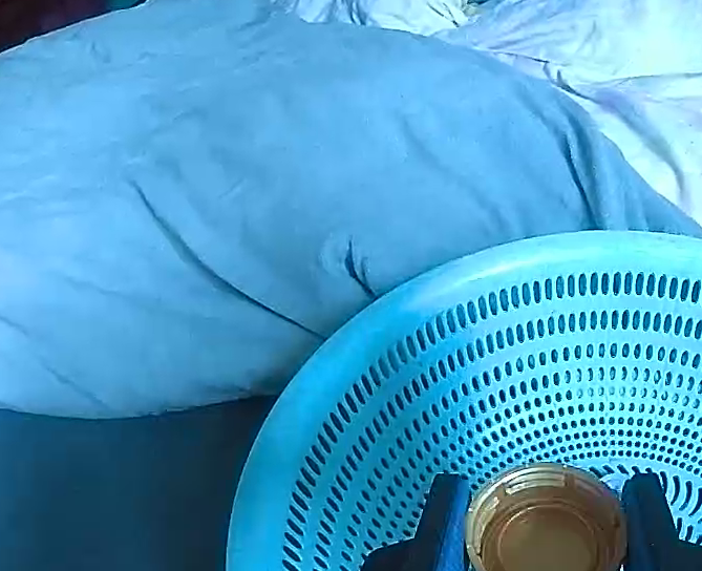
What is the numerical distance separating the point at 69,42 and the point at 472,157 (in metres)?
0.885

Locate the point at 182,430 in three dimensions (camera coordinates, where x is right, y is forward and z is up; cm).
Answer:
(-13.5, 48.2, -10.7)

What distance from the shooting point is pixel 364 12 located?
910 millimetres

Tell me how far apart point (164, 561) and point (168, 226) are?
28.9 cm

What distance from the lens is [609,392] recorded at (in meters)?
0.391

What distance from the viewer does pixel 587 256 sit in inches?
14.22

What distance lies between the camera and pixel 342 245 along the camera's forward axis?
428 mm

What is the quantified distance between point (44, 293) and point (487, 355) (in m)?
0.422

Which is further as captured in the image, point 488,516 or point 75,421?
point 75,421

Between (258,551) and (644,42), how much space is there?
0.664m

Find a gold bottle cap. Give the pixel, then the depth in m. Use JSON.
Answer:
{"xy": [546, 554], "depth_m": 0.104}

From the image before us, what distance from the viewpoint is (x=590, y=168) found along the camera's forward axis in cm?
46.0

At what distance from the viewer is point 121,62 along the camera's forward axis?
98.5cm

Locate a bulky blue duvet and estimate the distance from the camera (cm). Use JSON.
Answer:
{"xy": [169, 211], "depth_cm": 56.9}

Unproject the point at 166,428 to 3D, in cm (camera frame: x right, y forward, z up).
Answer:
(-15.0, 48.7, -10.7)

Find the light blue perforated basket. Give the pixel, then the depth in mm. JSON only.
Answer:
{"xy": [431, 358], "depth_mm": 363}

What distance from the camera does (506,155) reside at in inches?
19.81

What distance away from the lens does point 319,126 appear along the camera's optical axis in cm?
59.2

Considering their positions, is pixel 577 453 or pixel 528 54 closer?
pixel 577 453
